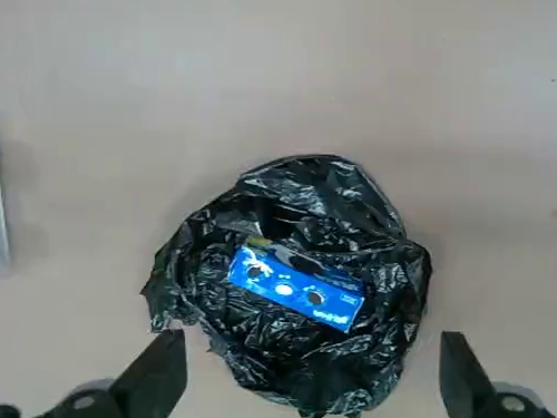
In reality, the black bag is 13.4 in wide.
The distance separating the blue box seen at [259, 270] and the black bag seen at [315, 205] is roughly 5.0 in.
